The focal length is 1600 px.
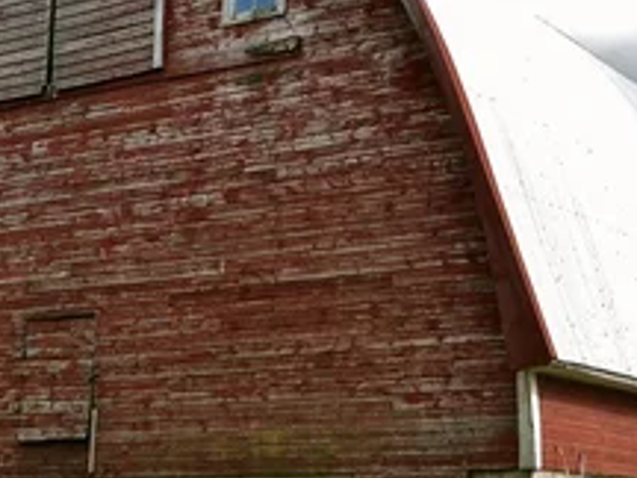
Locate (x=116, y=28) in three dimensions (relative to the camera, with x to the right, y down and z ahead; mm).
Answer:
(-2425, -2556, 19870)

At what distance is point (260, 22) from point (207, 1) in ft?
2.97

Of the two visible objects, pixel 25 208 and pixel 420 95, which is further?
pixel 25 208

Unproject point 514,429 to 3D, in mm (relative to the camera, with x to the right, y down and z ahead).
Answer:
(1925, 1876, 15634)

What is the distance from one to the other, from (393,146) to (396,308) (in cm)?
176

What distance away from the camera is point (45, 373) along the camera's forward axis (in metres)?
19.6

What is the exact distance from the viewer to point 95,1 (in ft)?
66.2

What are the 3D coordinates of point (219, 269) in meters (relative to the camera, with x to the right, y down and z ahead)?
(-1.10, 0.35, 18.24)

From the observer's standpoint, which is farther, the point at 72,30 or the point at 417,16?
the point at 72,30

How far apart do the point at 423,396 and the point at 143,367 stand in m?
3.88

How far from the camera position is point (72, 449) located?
62.7 feet

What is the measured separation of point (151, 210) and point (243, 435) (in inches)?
119

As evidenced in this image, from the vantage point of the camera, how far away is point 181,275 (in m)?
18.5

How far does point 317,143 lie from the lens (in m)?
17.7

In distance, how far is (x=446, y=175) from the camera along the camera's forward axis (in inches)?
656

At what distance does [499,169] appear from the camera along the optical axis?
1616 centimetres

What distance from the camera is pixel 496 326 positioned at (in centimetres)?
1597

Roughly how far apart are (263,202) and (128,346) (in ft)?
8.00

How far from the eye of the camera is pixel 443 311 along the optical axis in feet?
53.7

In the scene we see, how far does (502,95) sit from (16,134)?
6526 mm
